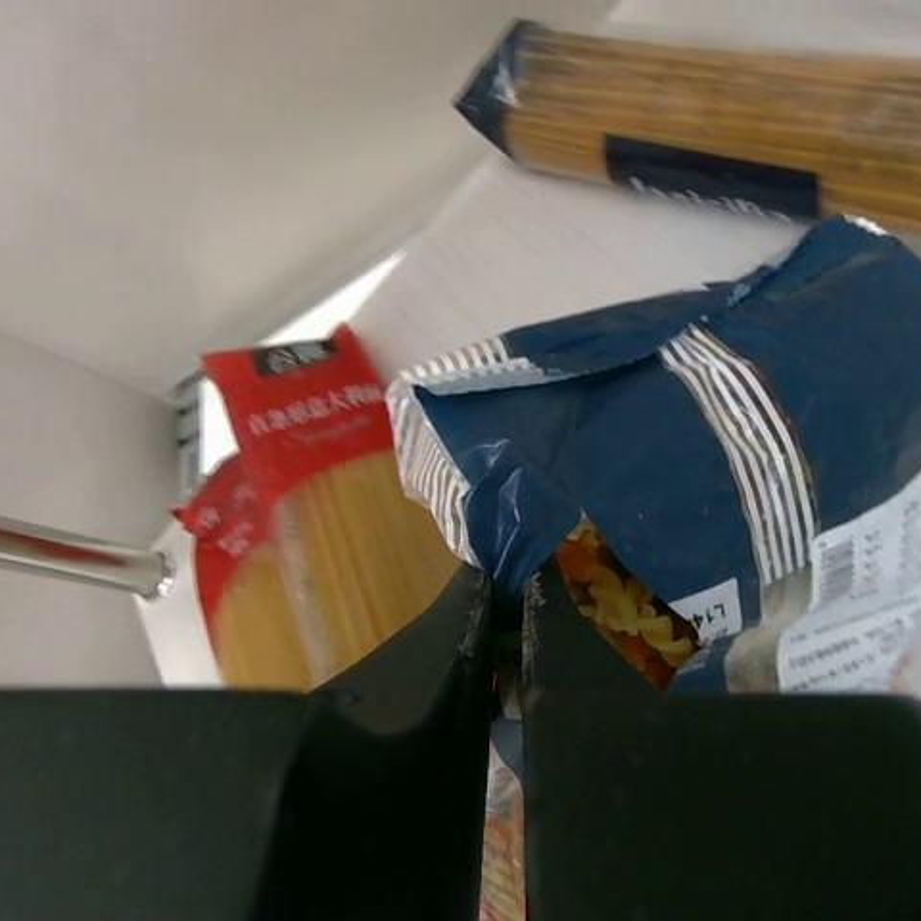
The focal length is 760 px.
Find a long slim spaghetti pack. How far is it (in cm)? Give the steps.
Position in the image: (795, 162)
Endpoints: (803, 221), (815, 54)
Apparent size = √((815 - 803)² + (221 - 54)²) = 167 px
True size ≈ 6.3 cm
Distance from the camera = focal length × true size / apparent size = 760 × 6.3 / 167 = 28.7 cm
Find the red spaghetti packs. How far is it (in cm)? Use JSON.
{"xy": [306, 499], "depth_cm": 32.2}
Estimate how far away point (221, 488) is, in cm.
37.3
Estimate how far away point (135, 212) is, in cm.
47.8
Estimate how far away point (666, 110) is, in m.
0.308
